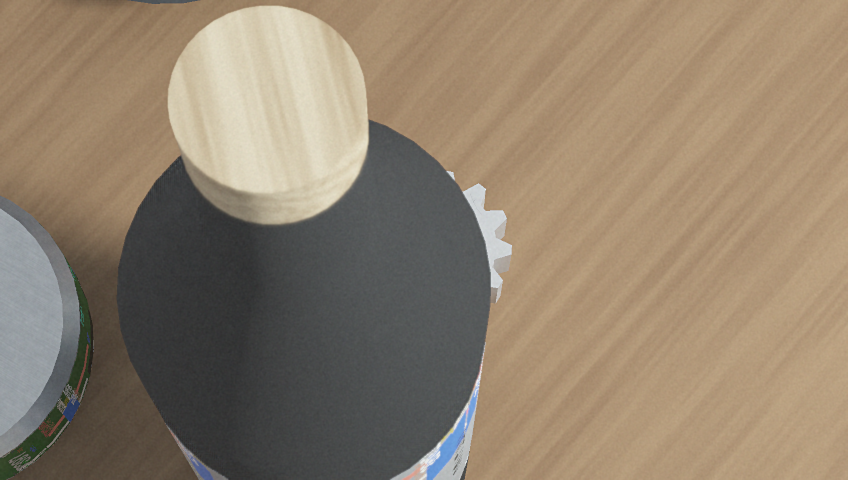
Checking: how far is pixel (689, 313) from my camera right now? (in millimeters) Leave out the unit.
Answer: 628
Let me know the depth of the bottle near (302, 271). (in millimeters) Leave out the unit.
Answer: 368
Is it pixel (307, 436) or pixel (178, 1) that's farther from the camera?
Answer: pixel (178, 1)
Let me know the depth of pixel (19, 303). (in millimeters) Leave out the unit.
Answer: 591
Depth order question: does pixel (358, 95) come after pixel (426, 306) going away from the camera?
Answer: no
